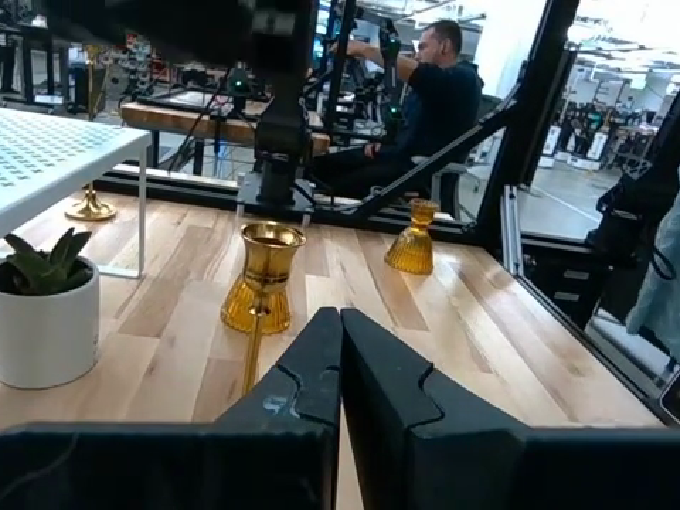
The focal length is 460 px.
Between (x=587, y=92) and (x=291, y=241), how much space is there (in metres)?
3.76

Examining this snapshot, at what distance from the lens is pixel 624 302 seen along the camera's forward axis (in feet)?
2.87

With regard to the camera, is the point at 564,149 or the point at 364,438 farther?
the point at 564,149

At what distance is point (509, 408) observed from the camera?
1.341ft

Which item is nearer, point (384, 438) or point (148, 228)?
point (384, 438)

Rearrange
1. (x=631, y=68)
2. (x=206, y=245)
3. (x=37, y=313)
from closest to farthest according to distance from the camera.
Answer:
(x=37, y=313), (x=206, y=245), (x=631, y=68)

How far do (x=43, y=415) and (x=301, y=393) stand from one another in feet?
1.00

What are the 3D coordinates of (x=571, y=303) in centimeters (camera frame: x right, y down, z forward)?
(43.6, 9.3, 90.4)

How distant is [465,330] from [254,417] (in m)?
0.49

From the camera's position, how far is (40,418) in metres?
0.28

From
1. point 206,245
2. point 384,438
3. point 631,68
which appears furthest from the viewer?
point 631,68

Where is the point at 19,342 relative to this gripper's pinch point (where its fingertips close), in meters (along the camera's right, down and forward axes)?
(-0.220, 0.039, 0.184)

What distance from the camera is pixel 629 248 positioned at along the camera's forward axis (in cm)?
82.8

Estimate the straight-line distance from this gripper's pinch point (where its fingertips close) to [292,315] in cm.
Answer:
37.6

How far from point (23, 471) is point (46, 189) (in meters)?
0.26

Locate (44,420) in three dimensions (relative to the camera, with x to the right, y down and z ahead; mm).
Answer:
(-195, 109, 285)

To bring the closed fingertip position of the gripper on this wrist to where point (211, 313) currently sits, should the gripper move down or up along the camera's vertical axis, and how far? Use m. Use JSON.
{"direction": "down", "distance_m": 0.038}

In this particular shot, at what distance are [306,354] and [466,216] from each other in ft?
2.79

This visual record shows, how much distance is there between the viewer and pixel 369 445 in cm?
7.9

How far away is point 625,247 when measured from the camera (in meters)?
0.83

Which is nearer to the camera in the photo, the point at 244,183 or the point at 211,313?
the point at 211,313

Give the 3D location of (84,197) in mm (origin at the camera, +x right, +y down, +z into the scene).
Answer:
(-375, -84, 642)

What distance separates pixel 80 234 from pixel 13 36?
3657 millimetres

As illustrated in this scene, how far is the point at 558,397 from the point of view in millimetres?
441

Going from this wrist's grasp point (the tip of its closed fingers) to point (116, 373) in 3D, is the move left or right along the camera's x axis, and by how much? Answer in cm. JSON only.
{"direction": "left", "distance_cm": 17.3}

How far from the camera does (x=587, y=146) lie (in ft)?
11.06

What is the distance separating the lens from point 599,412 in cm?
43.2
